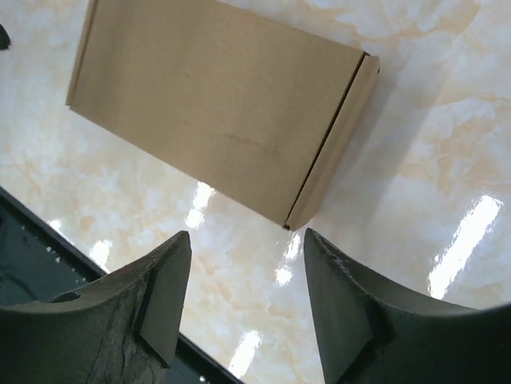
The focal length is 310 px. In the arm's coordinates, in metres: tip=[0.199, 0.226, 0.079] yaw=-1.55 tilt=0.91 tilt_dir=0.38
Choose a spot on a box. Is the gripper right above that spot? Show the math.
Box: at (249, 102)
Where the gripper would land: (290, 220)
Gap right in the image ≈ -0.006 m
Gap up in the image ≈ 0.068 m
Image right, in the arm's axes = (cos(yaw), sin(yaw)) = (cos(-1.55), sin(-1.55)) = (0.021, -1.000)
Image up, in the arm's axes = (-sin(yaw), cos(yaw)) = (1.000, 0.021)
Move = gap right * image right + gap up * image up = -0.006 * (0.021, -1.000) + 0.068 * (1.000, 0.021) = (0.068, 0.007) m
Goal = tip + move = (0.199, 0.226) + (0.068, 0.007) = (0.267, 0.233) m
Length of the move = sqrt(0.068^2 + 0.007^2) = 0.068 m
Lined up (within 0.02 m)? 0.068 >= 0.02, so no
